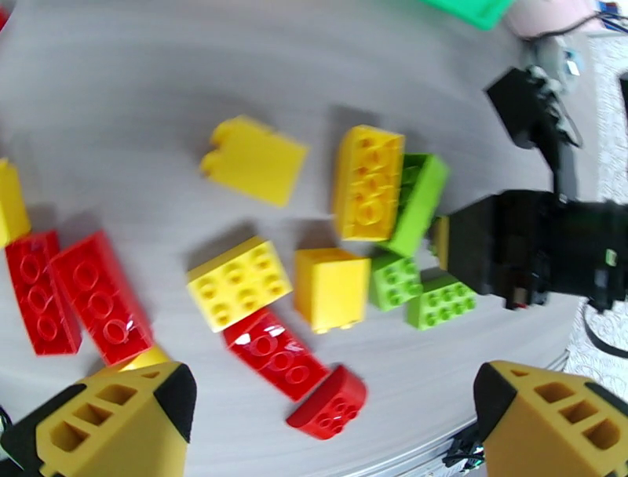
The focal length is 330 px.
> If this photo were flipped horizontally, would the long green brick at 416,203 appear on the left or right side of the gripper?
left
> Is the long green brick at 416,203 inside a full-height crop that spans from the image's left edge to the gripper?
no
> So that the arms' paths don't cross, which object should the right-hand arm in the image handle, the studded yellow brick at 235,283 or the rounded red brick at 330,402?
the rounded red brick
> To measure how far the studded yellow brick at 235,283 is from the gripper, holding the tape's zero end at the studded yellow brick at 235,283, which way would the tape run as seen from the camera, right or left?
right
